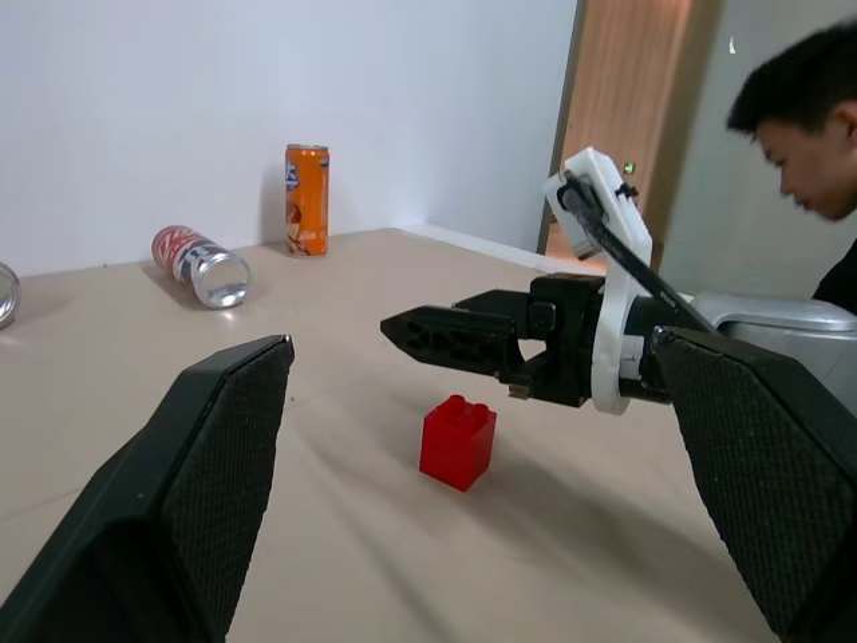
Width across the red cube, please. [centimeters] Number only. 4.1
